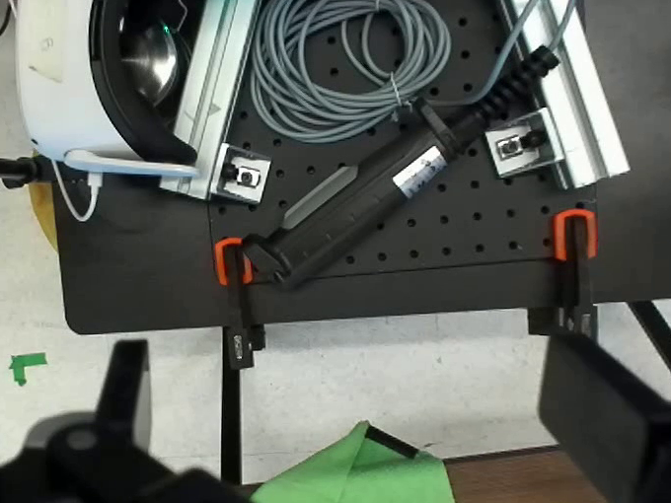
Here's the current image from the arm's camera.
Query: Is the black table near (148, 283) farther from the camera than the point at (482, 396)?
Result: no
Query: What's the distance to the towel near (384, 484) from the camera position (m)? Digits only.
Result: 0.628
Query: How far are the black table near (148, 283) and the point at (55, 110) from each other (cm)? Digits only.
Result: 17.7
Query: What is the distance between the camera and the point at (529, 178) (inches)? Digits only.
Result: 24.8
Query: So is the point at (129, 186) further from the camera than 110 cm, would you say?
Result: no
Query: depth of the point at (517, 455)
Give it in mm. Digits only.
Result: 629
